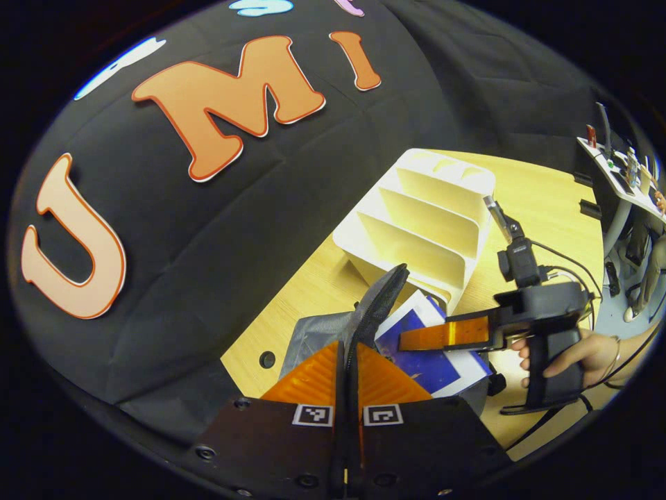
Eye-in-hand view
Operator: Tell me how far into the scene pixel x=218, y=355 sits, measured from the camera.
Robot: 54.2 cm
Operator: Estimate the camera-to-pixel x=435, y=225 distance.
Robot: 43.5 cm
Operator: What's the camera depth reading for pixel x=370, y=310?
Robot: 14.6 cm
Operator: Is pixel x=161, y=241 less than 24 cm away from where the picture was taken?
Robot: No
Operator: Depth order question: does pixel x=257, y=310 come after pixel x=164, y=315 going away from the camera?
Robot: Yes
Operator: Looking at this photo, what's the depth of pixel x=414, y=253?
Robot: 42.5 cm
